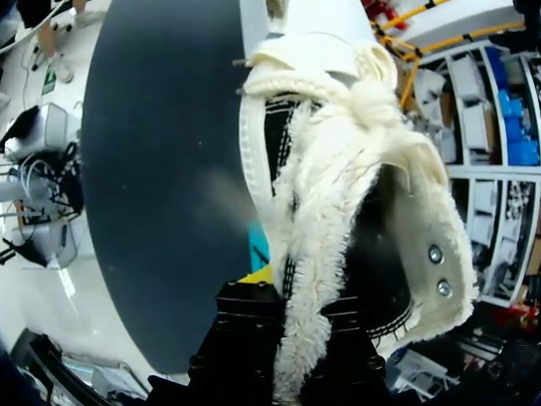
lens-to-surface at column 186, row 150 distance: 38.3 centimetres
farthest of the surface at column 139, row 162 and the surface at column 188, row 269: The surface at column 188, row 269
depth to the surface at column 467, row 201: 132.8 centimetres
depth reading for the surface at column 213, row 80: 37.8 centimetres
